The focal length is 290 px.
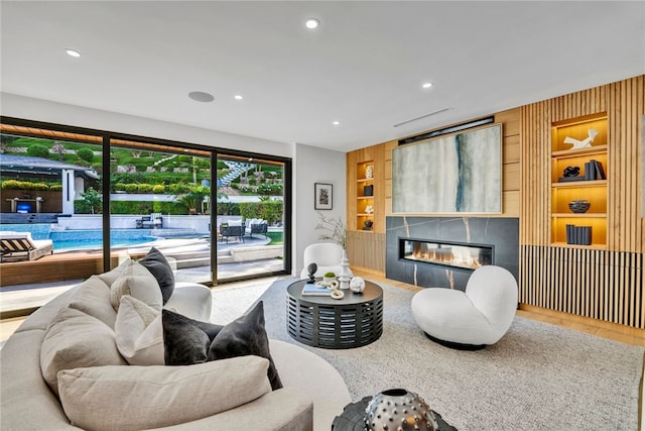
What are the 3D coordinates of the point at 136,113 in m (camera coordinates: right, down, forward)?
(-2.58, -1.41, 3.99)

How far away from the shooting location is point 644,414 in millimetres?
1396

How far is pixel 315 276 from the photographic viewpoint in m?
3.96

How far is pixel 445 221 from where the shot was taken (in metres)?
4.56

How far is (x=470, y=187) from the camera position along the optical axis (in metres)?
4.26

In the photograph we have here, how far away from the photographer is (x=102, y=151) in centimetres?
394

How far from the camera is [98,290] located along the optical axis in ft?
5.63

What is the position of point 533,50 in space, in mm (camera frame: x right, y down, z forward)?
(1804, -1403, 2453)

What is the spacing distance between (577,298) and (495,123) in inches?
94.5

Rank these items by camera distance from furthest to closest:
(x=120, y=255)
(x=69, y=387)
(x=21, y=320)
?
1. (x=120, y=255)
2. (x=21, y=320)
3. (x=69, y=387)

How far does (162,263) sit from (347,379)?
187 cm

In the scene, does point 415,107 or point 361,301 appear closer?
point 361,301

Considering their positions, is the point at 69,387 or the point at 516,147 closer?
the point at 69,387

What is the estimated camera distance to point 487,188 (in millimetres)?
4074

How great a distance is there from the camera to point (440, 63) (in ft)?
8.71

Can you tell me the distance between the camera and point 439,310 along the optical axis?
8.66ft

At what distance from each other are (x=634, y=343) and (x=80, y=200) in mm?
6483

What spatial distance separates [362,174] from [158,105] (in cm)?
405

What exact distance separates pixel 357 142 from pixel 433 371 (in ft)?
14.2

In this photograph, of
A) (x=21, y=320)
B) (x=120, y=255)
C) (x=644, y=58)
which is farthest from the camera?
(x=120, y=255)

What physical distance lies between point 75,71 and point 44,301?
2.88m

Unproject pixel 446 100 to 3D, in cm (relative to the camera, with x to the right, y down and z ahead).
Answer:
(154, -142, 355)

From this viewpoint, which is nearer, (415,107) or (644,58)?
(644,58)
